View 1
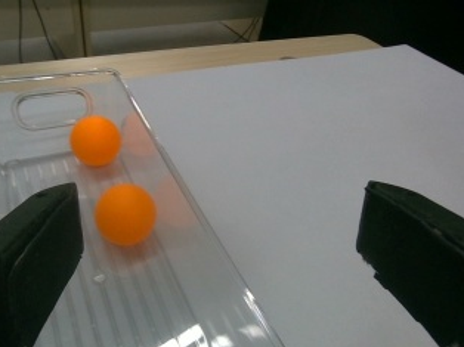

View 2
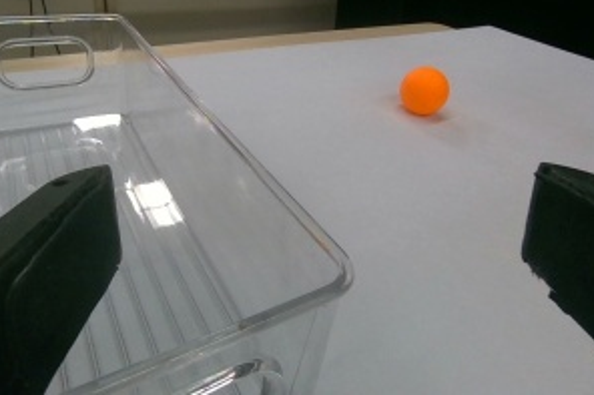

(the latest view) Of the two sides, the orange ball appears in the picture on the right.
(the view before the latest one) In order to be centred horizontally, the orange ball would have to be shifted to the right.
